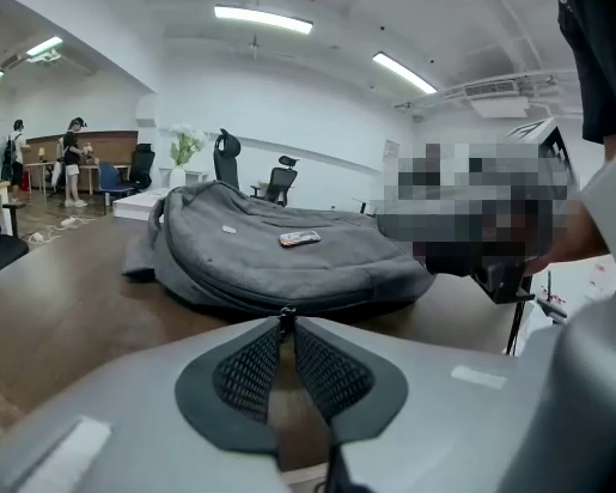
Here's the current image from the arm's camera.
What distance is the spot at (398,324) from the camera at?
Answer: About 206 millimeters.
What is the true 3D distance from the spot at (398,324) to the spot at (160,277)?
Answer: About 273 millimeters.
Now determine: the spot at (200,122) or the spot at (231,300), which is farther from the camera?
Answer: The spot at (200,122).
